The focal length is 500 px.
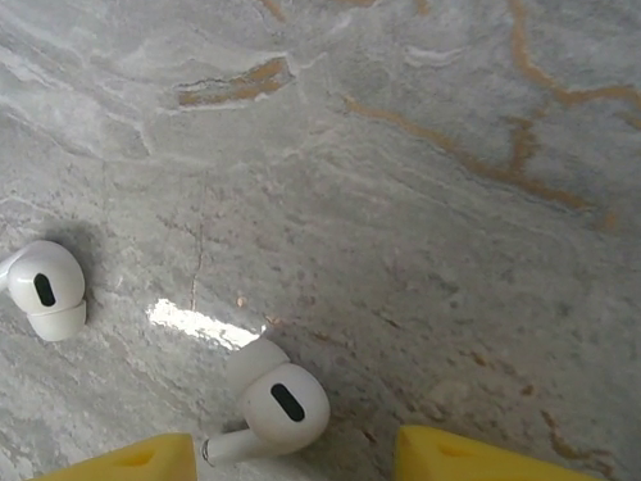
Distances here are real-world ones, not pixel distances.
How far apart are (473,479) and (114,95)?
9.8 centimetres

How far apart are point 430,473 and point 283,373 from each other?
0.031m

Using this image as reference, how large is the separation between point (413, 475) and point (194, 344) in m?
0.053

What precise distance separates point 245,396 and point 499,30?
75 mm

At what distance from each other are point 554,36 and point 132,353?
0.103m

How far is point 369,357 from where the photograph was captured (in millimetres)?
96

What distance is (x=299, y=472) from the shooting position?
10.4 cm

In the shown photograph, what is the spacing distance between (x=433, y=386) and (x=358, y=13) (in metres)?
0.068

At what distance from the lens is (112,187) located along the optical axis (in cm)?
10.8

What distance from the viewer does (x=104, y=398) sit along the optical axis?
11.7 centimetres

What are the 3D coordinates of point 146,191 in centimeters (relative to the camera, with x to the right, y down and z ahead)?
(-3.7, -1.0, 10.5)

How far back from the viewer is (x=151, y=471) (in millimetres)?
71

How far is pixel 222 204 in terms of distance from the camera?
100 mm

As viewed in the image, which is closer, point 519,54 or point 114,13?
point 519,54

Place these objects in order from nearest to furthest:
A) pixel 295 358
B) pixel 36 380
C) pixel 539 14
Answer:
pixel 539 14, pixel 295 358, pixel 36 380

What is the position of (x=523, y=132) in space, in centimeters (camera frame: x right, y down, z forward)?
(3.2, -1.7, 8.3)

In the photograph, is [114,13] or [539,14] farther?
[114,13]

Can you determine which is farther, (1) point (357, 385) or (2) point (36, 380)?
(2) point (36, 380)

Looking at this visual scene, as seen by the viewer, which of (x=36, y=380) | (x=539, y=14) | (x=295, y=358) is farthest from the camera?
(x=36, y=380)

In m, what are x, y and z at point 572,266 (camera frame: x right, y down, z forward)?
(0.041, 0.004, 0.083)

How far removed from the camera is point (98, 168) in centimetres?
10.8

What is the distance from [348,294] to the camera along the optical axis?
9.5cm

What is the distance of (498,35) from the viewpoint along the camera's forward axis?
82 mm
